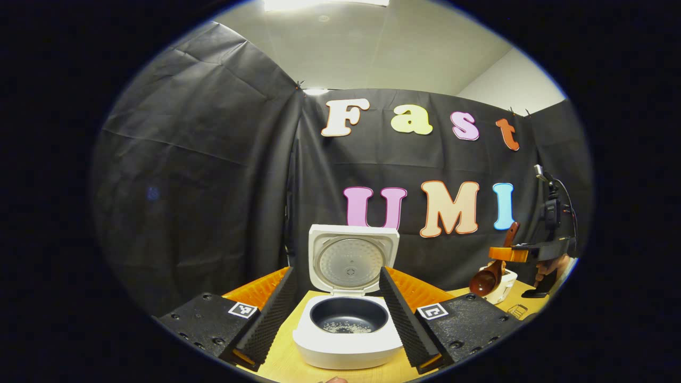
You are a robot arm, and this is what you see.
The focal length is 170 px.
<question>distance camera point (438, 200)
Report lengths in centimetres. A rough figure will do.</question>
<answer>It's 74 centimetres away.</answer>
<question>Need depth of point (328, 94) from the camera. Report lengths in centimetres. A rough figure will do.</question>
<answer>108 centimetres, roughly.</answer>
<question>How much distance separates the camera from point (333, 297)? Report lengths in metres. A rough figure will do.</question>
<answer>Somewhere near 0.42 metres.</answer>
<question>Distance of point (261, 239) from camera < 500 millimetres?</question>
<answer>no</answer>
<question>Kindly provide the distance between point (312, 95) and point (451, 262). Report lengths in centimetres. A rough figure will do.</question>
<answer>156 centimetres</answer>
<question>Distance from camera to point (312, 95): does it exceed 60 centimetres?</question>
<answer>yes</answer>
